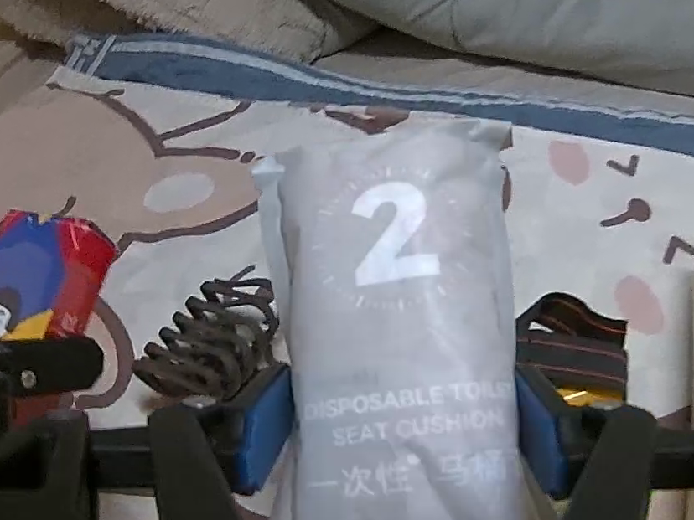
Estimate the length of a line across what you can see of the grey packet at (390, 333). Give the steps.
True size: about 5.0 cm
Endpoints: (286, 338), (513, 329)
Size in pixels = sqrt((513 - 286)^2 + (338 - 329)^2) = 227 px
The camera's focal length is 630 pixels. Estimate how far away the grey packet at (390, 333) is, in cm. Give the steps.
Depth = focal length * true size / size in pixels = 630 * 5.0 / 227 = 13.9 cm
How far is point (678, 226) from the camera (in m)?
0.420
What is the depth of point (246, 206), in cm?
48.1
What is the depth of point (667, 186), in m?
0.439
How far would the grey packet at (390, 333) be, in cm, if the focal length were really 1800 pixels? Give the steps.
Depth = focal length * true size / size in pixels = 1800 * 5.0 / 227 = 39.6 cm
